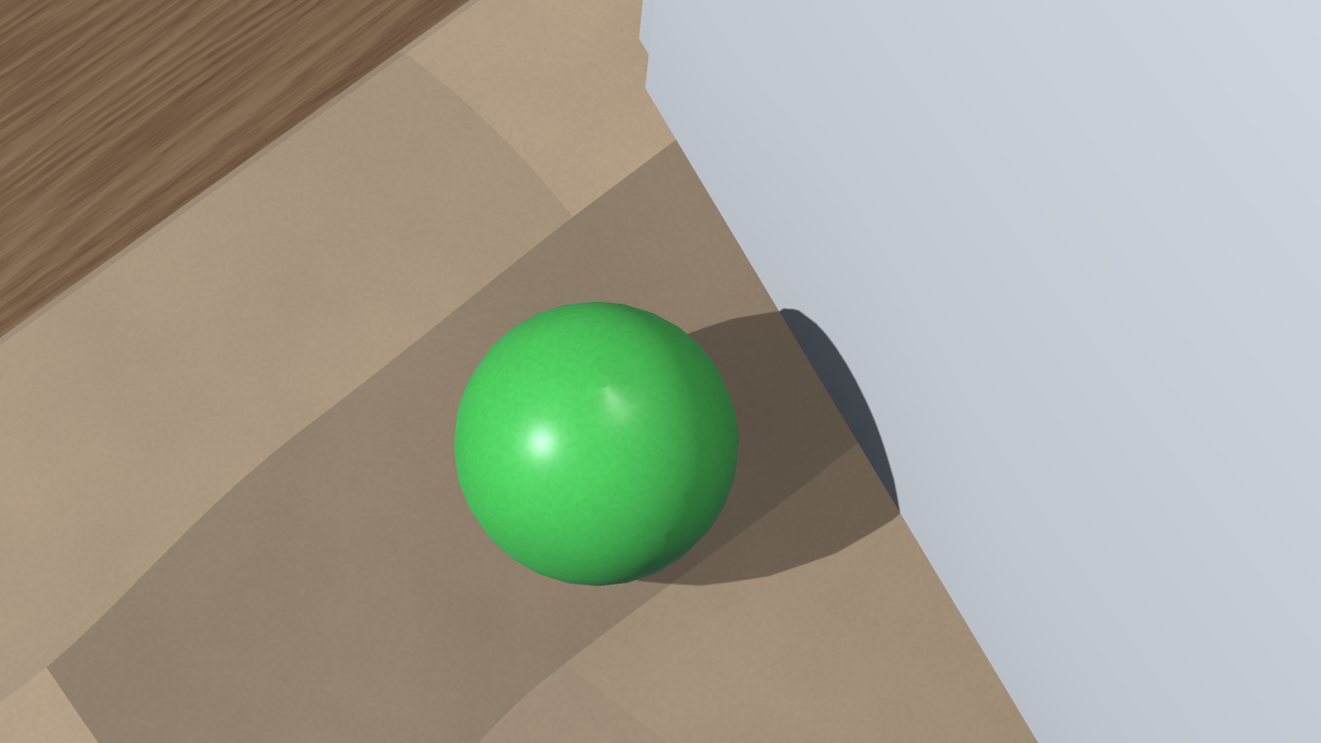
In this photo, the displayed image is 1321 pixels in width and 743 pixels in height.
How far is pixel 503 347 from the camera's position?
0.587 metres

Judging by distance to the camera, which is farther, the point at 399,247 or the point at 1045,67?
the point at 399,247

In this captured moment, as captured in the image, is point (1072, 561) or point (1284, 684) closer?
point (1284, 684)

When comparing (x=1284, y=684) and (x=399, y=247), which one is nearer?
(x=1284, y=684)

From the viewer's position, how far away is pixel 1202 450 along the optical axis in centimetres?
49.2

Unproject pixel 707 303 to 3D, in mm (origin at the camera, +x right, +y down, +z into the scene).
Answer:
(7, -11, 631)

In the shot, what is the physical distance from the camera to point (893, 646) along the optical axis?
1.990 feet

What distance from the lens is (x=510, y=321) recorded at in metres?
0.627

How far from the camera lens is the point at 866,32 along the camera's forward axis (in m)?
0.540

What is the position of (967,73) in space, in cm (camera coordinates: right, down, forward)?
(4.0, -3.9, 51.2)

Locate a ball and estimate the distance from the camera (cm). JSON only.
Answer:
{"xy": [596, 443], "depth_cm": 57.4}

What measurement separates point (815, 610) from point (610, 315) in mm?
59

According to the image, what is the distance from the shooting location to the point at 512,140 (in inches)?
25.27

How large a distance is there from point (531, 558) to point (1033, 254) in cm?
10.6

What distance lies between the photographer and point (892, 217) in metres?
0.562

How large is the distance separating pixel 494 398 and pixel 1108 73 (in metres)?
0.141

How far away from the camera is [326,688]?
598 mm

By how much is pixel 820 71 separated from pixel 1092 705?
0.100 metres
